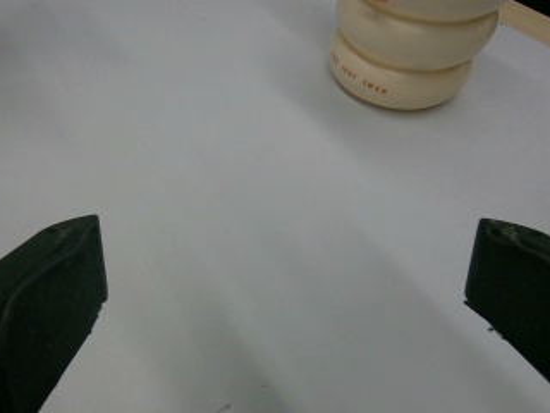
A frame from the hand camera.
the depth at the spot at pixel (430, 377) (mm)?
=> 171
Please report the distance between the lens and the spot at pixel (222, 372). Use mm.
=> 166
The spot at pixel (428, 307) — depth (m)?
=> 0.190
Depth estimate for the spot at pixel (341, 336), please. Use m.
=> 0.179
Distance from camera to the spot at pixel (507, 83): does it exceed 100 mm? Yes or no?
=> yes
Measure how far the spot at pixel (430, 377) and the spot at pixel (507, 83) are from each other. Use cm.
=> 24.3
